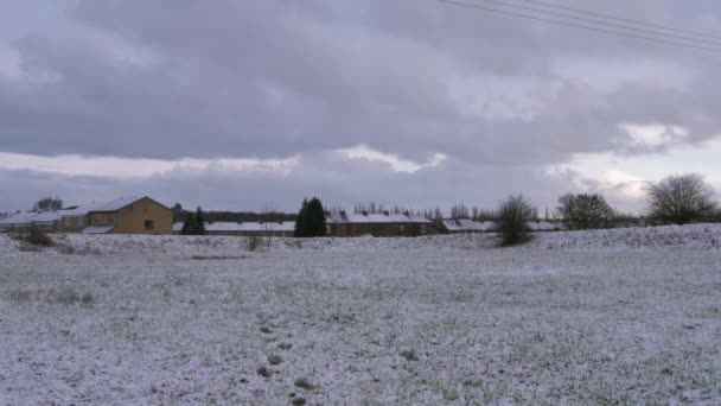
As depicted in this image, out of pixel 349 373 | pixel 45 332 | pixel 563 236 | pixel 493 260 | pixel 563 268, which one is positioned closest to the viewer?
pixel 349 373

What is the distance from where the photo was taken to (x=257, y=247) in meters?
59.6

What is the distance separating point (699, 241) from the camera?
4350 cm

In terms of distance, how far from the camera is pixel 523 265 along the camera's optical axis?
104 feet

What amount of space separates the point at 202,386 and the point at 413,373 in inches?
153

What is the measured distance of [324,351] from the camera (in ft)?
37.2

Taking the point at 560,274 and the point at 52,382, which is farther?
the point at 560,274

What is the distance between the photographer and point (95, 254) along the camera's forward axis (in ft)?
160

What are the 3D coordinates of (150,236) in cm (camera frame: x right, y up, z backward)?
(-2489, -400, -6103)

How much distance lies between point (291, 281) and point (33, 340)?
12554 mm

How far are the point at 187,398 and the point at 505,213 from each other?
53.4m

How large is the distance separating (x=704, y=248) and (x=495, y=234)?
2248cm

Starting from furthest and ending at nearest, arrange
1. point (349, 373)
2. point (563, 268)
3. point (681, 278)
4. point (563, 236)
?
1. point (563, 236)
2. point (563, 268)
3. point (681, 278)
4. point (349, 373)

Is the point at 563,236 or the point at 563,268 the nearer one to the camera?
the point at 563,268

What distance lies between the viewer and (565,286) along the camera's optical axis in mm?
21906

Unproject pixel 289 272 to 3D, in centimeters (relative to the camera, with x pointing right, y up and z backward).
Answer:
(-368, -362, -2695)

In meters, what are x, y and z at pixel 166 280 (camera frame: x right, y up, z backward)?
(-8.60, -3.44, -22.89)

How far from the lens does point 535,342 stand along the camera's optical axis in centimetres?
1187

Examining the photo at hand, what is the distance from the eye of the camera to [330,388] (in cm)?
906

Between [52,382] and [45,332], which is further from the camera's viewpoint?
[45,332]

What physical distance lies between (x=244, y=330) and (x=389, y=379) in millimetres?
5098

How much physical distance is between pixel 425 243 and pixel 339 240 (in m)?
10.7

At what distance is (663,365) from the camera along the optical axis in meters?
9.98
